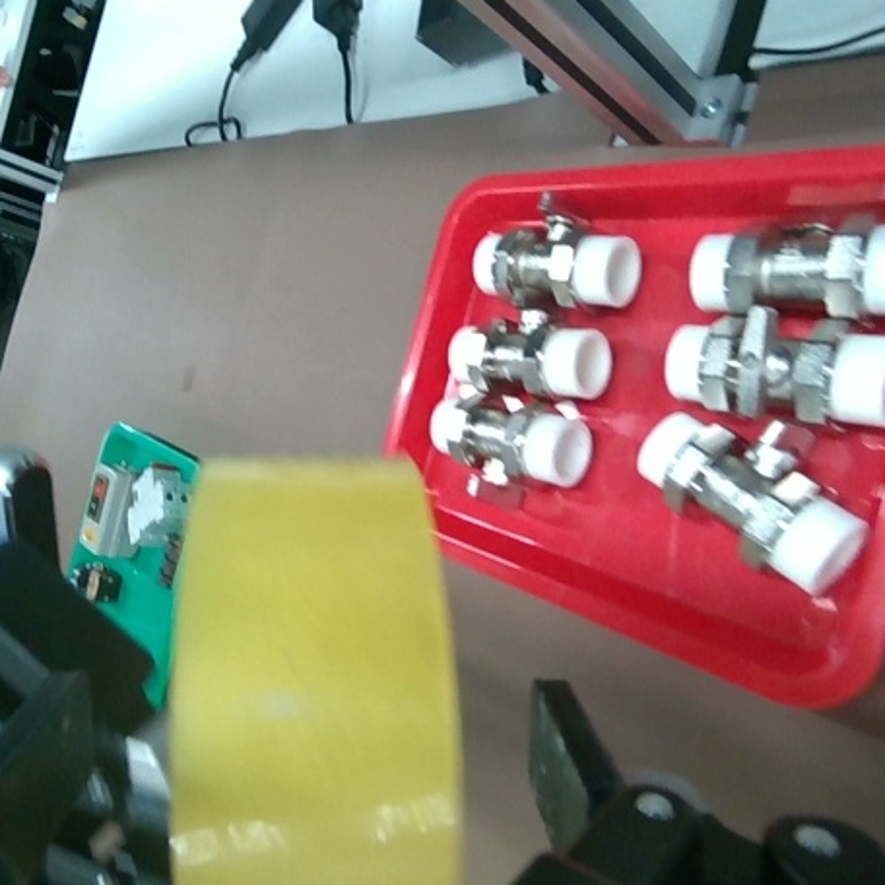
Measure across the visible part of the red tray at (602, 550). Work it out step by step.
Actual span ~ 26.7 cm
Opposite edges: (612, 628), (743, 155)
Apparent span = sqrt((743 - 612)**2 + (628 - 155)**2) = 491 px
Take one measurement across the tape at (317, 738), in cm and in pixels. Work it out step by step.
Actual span ~ 4.8 cm
Opposite edges: (173, 673), (453, 673)
Apparent span = 453 - 173 = 280 px
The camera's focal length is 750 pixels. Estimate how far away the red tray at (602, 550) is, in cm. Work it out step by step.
Depth = focal length * actual span / apparent span = 750 * 26.7 / 491 = 40.8 cm
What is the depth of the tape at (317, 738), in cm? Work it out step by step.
Depth = focal length * actual span / apparent span = 750 * 4.8 / 280 = 12.9 cm
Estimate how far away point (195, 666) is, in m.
0.129
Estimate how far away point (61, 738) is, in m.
0.135
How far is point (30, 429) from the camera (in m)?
1.216
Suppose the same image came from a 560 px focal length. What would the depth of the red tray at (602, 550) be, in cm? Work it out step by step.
Depth = focal length * actual span / apparent span = 560 * 26.7 / 491 = 30.5 cm
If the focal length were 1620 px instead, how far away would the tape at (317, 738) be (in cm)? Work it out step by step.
Depth = focal length * actual span / apparent span = 1620 * 4.8 / 280 = 27.8 cm
